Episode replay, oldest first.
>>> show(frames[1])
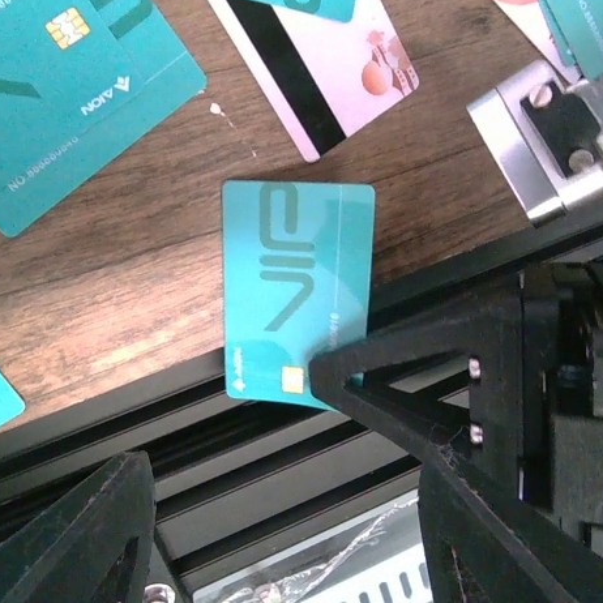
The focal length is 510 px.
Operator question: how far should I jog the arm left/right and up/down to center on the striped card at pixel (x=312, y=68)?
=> right by 9 millimeters and up by 68 millimeters
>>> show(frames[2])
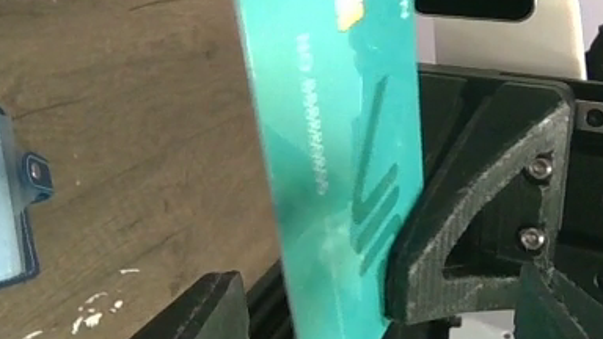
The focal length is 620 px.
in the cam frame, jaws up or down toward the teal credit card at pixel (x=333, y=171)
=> up
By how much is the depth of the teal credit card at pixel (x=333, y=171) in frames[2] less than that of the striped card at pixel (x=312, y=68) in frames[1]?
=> 79 millimeters
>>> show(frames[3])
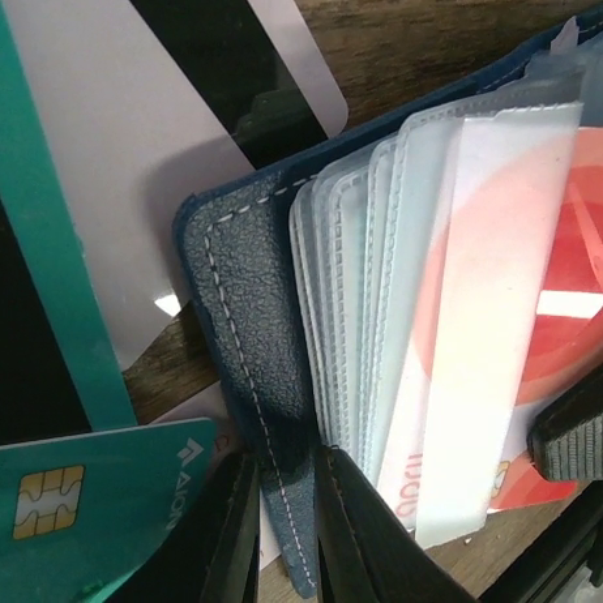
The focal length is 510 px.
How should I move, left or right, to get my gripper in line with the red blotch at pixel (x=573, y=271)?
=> right
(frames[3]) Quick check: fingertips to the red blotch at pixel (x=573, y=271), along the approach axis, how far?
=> 11 millimeters
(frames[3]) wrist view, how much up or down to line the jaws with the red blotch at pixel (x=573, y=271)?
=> up by 38 millimeters
